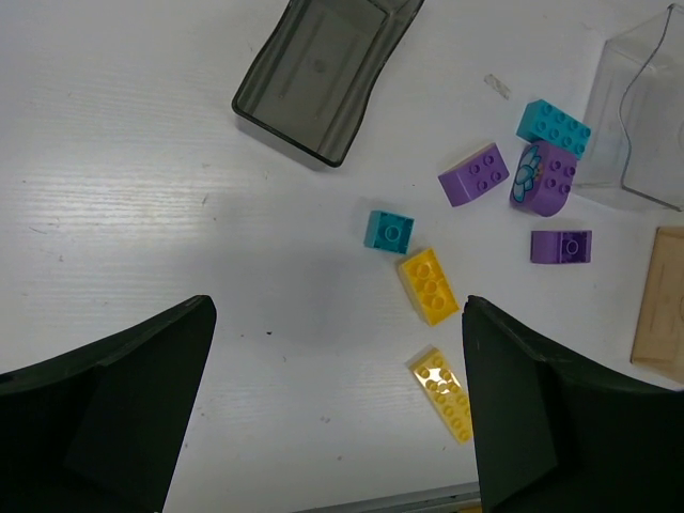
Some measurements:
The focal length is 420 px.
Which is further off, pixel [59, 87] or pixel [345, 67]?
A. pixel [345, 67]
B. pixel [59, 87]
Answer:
A
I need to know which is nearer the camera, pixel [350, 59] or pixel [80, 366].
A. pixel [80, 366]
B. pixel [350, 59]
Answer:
A
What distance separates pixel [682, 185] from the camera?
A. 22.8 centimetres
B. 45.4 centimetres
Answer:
B
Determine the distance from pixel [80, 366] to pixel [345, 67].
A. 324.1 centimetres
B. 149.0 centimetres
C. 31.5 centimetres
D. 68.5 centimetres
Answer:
C
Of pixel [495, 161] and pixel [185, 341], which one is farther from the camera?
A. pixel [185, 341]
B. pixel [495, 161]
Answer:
B
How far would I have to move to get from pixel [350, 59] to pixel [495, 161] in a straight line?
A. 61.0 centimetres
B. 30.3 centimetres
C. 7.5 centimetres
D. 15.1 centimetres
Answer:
D
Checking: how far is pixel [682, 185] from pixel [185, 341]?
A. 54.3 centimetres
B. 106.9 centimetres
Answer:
A
